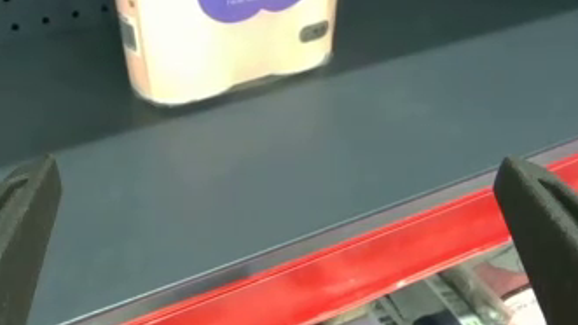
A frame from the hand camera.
Judging from the image, how far is the point at (88, 222) from the point at (206, 303) (centimetres)?
8.4cm.
If you measured straight from the point at (484, 235) to the point at (547, 297) with a ruler, what would you get (centimetres)?
26.5cm.
Can you see whether the point at (175, 42) or the point at (206, 303) is farther from the camera?
The point at (175, 42).
What's the 3D distance the point at (247, 70) to the point at (404, 7) (centimetres)?
19.2cm.
Range to the point at (88, 222) (centimetres)?
31.4cm.
Depth-wise, how much farther is the point at (247, 70) than the point at (547, 297) (centimetres)?
29.4cm.
Compared with the point at (484, 235), is the point at (404, 7) farther from the camera? Reply YES or NO.
YES.
